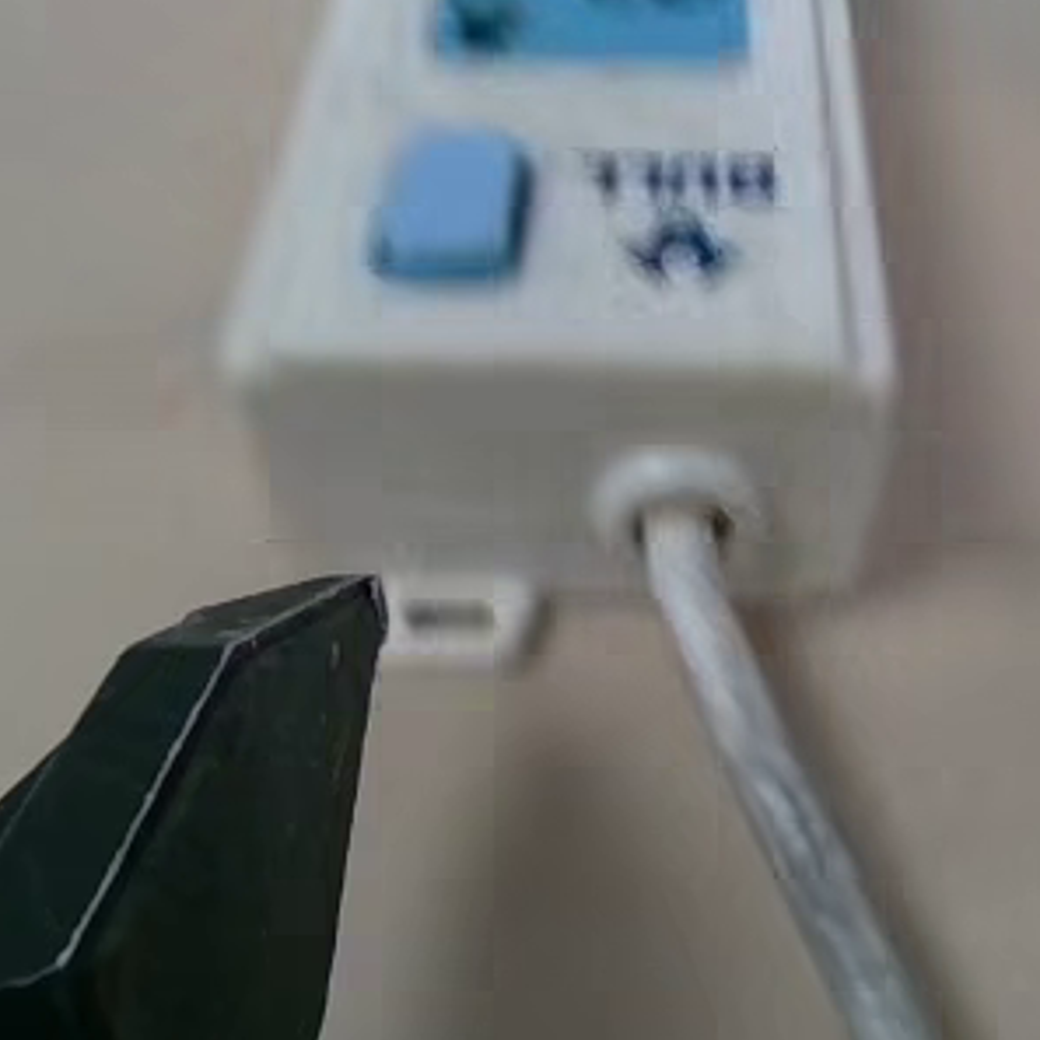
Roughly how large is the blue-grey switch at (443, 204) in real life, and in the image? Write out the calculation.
Physical span ≈ 1.3 cm
Endpoints: (379, 204), (530, 204)
Span in pixels = 530 - 379 = 151 px
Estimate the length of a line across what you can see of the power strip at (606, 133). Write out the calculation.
Physical span ≈ 5.8 cm
Endpoints: (278, 177), (854, 101)
Span in pixels = sqrt((854 - 278)^2 + (177 - 101)^2) = 581 px
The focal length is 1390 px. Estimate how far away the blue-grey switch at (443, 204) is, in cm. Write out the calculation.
Distance from the camera = focal length * physical span / span in pixels = 1390 * 1.3 / 151 = 12.0 cm
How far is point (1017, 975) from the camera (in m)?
0.115
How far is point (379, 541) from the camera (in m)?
0.133
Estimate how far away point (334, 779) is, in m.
0.091
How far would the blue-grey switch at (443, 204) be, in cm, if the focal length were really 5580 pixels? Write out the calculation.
Distance from the camera = focal length * physical span / span in pixels = 5580 * 1.3 / 151 = 48.0 cm
